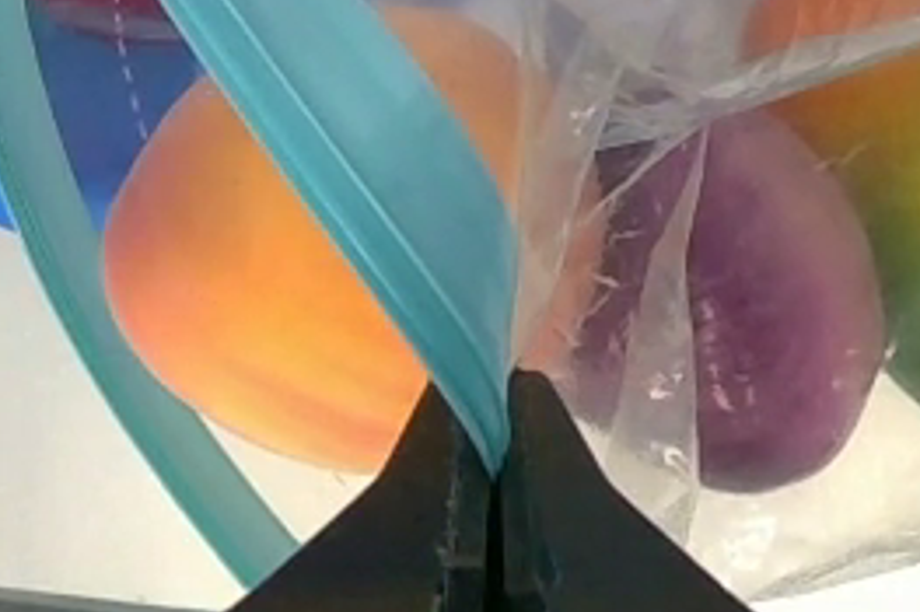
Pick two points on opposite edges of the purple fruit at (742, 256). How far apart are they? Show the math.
Real size ≈ 6.8 cm
Endpoints: (713, 484), (761, 117)
Size in the image = √((761 - 713)² + (484 - 117)²) = 370 px
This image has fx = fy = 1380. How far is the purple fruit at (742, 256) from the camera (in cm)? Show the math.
Depth = focal length · real size / size in the image = 1380 · 6.8 / 370 = 25.4 cm
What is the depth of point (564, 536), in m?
0.10
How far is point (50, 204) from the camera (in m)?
0.23
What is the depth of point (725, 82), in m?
0.26
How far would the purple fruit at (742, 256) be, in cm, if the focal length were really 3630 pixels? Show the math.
Depth = focal length · real size / size in the image = 3630 · 6.8 / 370 = 66.7 cm
